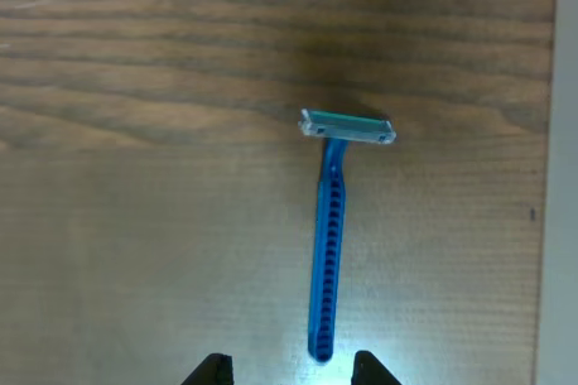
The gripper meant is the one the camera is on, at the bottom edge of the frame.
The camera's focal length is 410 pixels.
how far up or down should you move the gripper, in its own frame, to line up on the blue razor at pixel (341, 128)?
It's 3.5 cm up.
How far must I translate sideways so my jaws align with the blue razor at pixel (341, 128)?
Maybe 2.5 cm right.
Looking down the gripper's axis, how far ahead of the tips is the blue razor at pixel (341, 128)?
About 9.9 cm along the axis.
